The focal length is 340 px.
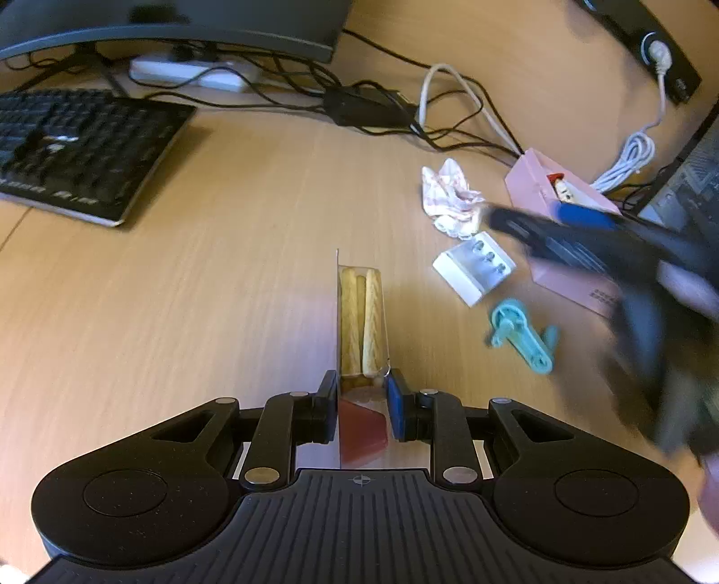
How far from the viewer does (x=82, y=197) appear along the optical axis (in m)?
0.165

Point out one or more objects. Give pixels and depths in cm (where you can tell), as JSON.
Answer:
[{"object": "black keyboard", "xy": [86, 148]}, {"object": "pink box", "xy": [535, 180], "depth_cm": 35.9}, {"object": "wrapper", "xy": [450, 198], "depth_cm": 28.6}, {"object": "coiled white cable", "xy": [629, 157]}, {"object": "charger", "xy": [474, 265], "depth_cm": 27.2}]

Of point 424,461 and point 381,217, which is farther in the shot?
point 381,217

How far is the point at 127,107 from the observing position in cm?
19.9

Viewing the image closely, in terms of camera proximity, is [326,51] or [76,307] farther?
[326,51]

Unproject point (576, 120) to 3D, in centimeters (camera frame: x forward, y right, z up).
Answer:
(40.0, 33.8, 28.0)

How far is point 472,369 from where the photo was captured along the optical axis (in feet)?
0.756

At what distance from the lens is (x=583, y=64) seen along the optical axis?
1.055ft

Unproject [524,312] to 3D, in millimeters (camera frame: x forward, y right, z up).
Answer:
(243, 126, -12)

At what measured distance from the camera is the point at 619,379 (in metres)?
0.295

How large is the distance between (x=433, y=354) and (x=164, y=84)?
0.440m

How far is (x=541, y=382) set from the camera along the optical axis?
0.810 feet

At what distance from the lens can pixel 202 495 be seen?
0.051m

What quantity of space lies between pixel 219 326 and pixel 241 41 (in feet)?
0.852

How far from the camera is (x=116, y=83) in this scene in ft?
0.827

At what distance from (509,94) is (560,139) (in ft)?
0.399

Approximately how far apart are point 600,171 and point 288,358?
60.1 cm

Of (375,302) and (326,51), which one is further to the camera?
(326,51)
